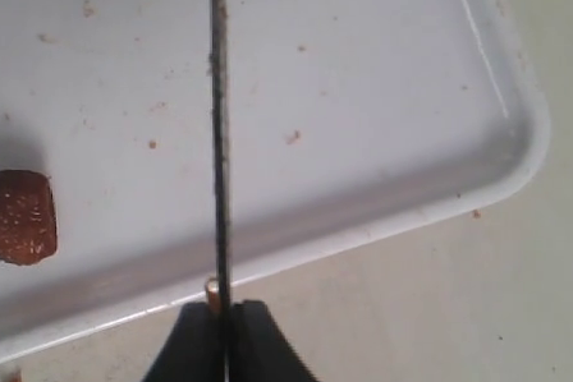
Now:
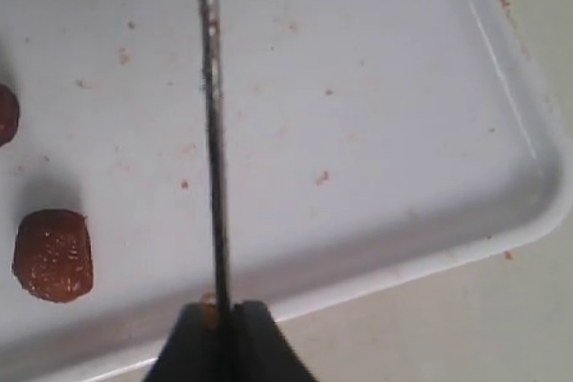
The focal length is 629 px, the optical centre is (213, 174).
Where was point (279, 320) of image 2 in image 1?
[248, 280]
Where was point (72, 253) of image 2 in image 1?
[34, 215]
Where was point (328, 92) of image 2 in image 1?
[300, 49]
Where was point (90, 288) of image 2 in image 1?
[54, 250]
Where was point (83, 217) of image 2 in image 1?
[47, 178]
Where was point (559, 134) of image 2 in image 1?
[532, 92]
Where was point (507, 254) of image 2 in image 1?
[475, 213]
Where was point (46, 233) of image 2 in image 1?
[7, 194]
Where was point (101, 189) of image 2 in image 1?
[65, 148]
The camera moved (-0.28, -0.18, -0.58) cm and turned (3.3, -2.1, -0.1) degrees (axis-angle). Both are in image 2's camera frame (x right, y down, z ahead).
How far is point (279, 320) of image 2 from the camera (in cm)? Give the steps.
Same point in image 1: (248, 280)
Lens distortion: small
Without the rotation = (248, 280) rotated by (-3.3, 2.1, 0.1) degrees = (272, 318)
Shift in x = 272 − 279 = -7 px, too small to triangulate
Estimated depth ≈ 21.1 cm
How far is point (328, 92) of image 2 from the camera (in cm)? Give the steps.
Same point in image 1: (300, 49)
Lens distortion: small
Without the rotation = (300, 49) rotated by (-3.3, 2.1, 0.1) degrees = (323, 86)
Shift in y = 86 − 92 = -6 px, too small to triangulate
Estimated depth ≈ 23.9 cm
